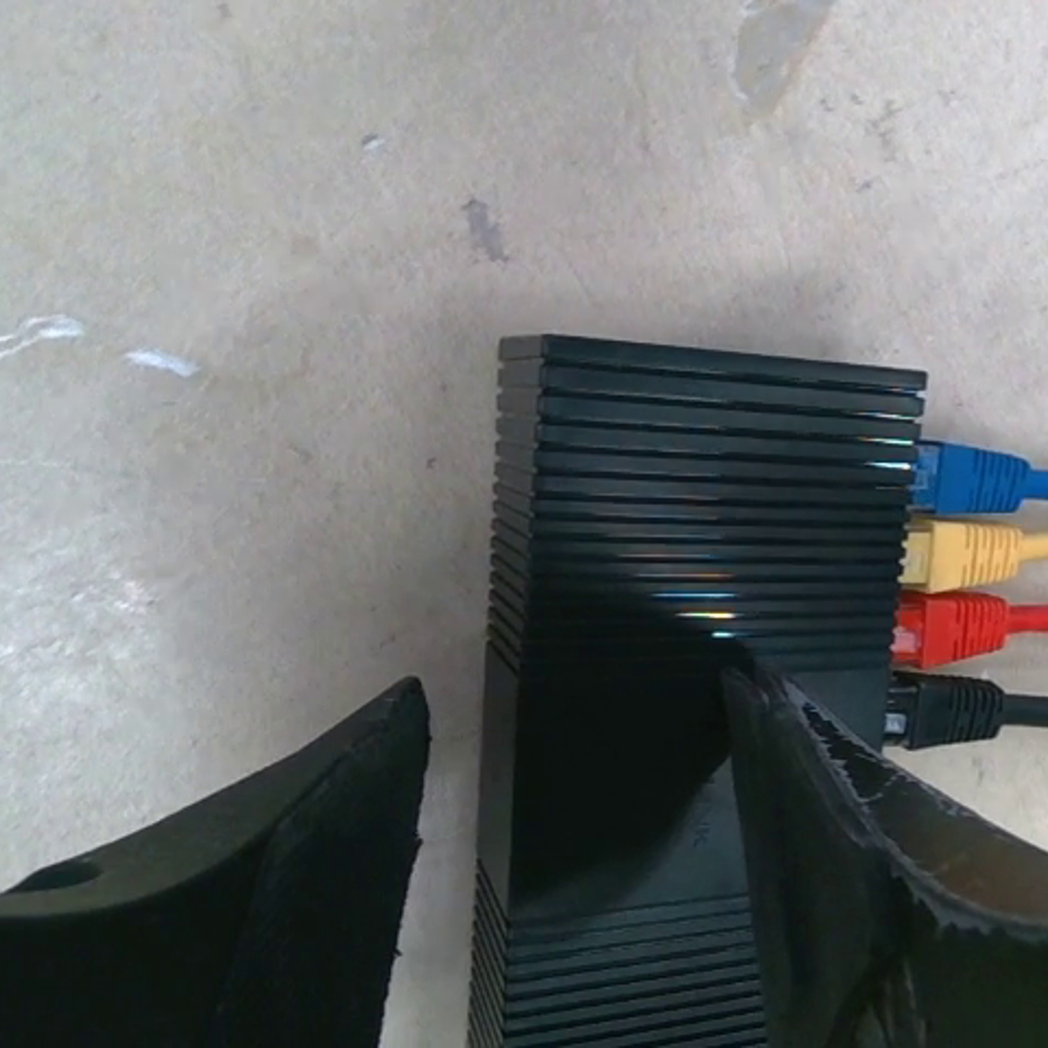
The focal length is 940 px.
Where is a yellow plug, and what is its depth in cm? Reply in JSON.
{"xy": [961, 555], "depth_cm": 17.5}
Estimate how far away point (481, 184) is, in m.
0.152
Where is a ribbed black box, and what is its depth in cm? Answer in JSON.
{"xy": [704, 470], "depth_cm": 14.2}
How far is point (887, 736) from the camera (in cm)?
17.4
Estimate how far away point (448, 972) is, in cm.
16.9
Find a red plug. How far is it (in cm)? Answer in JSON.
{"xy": [948, 623], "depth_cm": 17.5}
